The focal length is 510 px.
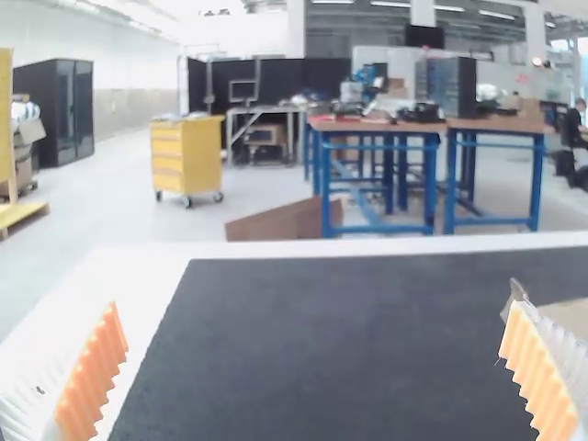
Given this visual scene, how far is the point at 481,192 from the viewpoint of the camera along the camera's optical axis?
195.87 inches

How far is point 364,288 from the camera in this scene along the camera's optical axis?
0.85 meters

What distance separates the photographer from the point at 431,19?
23.911 ft

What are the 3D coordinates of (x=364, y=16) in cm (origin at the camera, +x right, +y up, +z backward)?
(83.3, 375.6, -818.1)

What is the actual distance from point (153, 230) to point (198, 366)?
3.39 meters

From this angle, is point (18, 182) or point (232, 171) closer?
point (18, 182)

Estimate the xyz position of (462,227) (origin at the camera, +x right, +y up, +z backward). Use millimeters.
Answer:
(1012, 17, -3409)

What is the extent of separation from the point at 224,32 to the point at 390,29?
3040 mm

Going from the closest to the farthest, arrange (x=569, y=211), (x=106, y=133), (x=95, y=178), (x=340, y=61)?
(x=569, y=211)
(x=95, y=178)
(x=340, y=61)
(x=106, y=133)

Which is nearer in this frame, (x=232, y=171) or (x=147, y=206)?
(x=147, y=206)

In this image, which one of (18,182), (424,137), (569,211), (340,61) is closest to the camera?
(424,137)

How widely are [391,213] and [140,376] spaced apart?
11.717ft

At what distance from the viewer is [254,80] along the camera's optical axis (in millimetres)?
6934

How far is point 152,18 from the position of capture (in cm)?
842.3

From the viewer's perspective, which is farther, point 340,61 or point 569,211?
point 340,61

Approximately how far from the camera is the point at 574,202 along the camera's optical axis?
15.702 feet

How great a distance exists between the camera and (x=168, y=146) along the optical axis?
4.39m

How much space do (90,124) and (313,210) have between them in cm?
586.6

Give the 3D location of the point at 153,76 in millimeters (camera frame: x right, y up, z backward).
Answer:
(-3199, 3006, -9100)

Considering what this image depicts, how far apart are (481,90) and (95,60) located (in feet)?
22.95

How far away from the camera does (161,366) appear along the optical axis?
0.59 meters

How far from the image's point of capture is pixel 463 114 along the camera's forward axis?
2853 mm

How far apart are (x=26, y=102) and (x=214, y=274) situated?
5.79 metres
